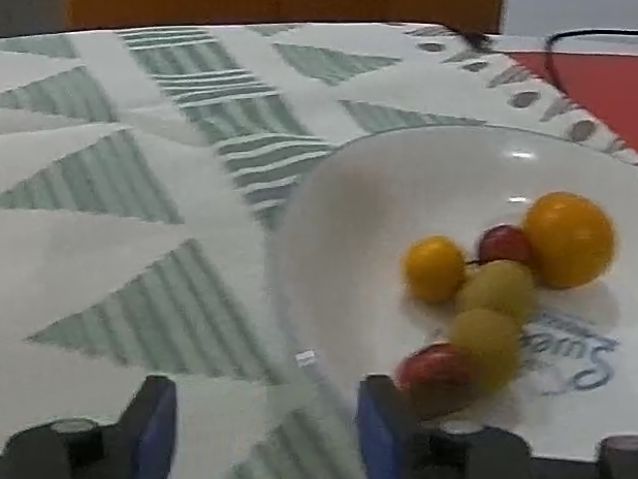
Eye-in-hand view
Query: After a top-bottom mirror of this image, would the small red fruit at (504,242) sit in the right or left half?
Result: right
Query: If this image were projected onto a see-through screen, is the small yellow-orange fruit at (434,266) on the right or left for viewers behind the screen?
Result: left
